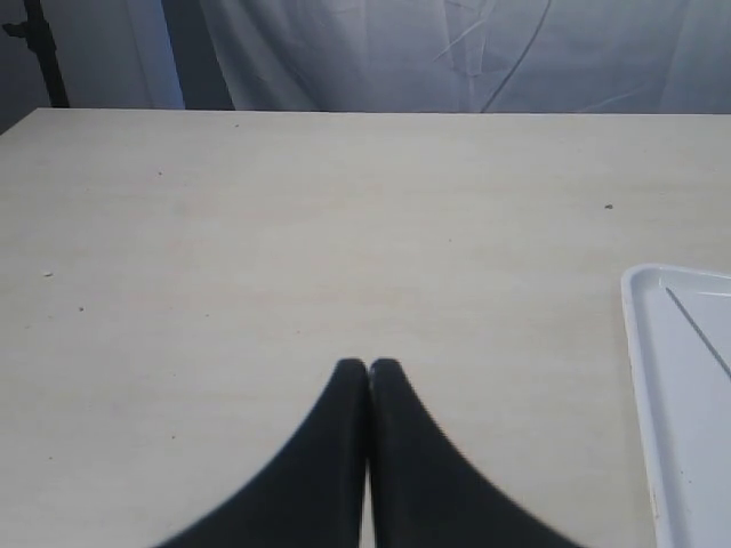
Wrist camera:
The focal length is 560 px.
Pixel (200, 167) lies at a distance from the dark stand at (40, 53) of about 36.3 cm.
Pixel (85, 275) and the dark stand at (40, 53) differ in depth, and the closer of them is pixel (85, 275).
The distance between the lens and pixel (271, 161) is 56.3 cm.
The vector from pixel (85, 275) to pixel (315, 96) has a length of 50.0 cm.
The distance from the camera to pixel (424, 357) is 34.9 cm.
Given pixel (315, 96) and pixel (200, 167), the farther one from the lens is pixel (315, 96).
